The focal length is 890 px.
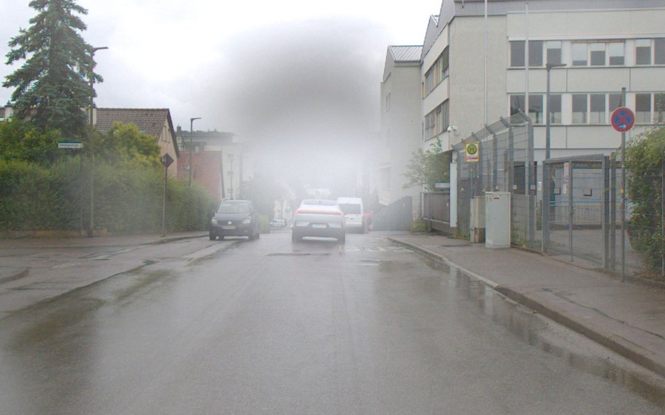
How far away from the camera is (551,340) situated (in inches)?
375

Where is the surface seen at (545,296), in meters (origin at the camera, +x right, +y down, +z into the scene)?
(3.10, 1.24, 12.86)

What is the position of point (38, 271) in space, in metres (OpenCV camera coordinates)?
(-5.96, 1.23, 18.40)

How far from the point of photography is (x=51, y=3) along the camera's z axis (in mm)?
33122

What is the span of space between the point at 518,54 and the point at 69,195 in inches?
1501

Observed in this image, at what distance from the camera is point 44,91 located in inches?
1259

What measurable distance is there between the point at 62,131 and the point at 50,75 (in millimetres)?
2116

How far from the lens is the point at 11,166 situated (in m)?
28.7

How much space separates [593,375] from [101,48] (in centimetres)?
2590

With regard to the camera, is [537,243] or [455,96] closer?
[537,243]

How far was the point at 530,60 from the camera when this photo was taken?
197ft

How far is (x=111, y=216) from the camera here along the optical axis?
3242cm

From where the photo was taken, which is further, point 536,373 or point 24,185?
point 24,185

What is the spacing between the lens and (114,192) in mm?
32565

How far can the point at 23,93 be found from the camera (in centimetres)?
3353

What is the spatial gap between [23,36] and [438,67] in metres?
38.3

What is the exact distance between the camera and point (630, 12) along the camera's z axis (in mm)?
53191

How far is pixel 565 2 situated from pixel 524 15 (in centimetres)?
256

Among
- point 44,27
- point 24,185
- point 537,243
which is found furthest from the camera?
point 44,27

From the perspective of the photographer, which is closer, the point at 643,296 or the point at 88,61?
the point at 643,296

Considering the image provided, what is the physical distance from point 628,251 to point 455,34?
4182 centimetres

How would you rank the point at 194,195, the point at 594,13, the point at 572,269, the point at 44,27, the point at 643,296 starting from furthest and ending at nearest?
the point at 594,13 → the point at 194,195 → the point at 44,27 → the point at 572,269 → the point at 643,296

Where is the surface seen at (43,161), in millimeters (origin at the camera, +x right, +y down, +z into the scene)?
(-10078, -1545, 31599)
